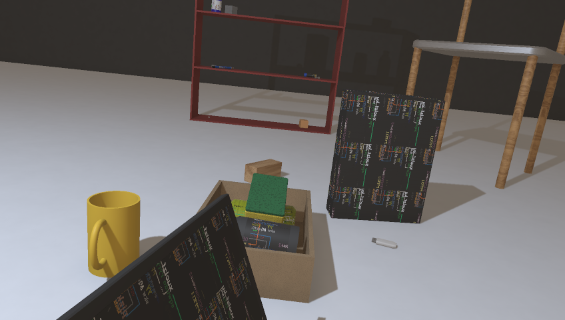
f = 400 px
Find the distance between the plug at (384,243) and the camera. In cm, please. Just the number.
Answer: 80.2
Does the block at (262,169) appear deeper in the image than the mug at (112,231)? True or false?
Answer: True.
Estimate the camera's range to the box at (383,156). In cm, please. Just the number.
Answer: 89.0
